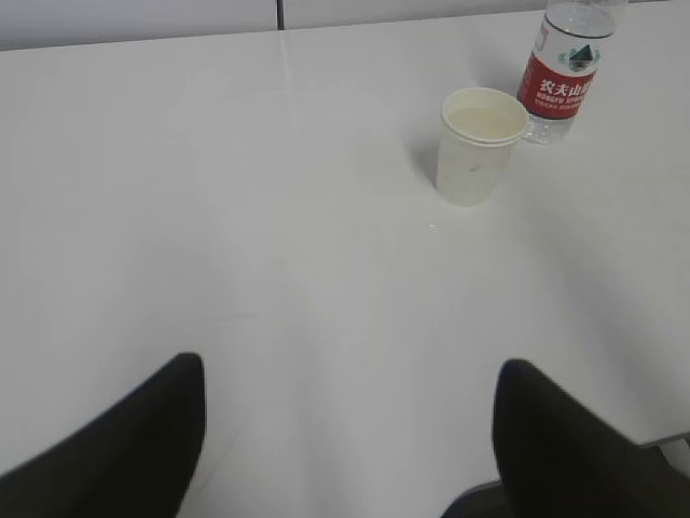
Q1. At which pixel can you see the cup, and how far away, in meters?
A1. (477, 147), 0.421 m

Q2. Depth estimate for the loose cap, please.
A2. I can't spot any loose cap.

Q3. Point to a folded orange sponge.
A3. I can't tell, because I don't see any folded orange sponge.

